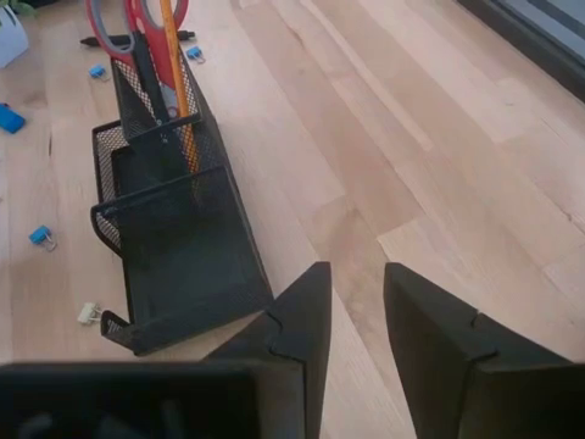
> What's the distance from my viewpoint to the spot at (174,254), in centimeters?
approximately 33.0 cm
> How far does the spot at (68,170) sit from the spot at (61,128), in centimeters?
approximately 6.4 cm
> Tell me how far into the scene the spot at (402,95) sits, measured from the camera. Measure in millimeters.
approximately 384 mm
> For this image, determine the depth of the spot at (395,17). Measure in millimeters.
approximately 450 mm
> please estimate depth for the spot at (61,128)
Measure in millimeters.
approximately 436 mm
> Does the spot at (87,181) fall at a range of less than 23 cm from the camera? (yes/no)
no
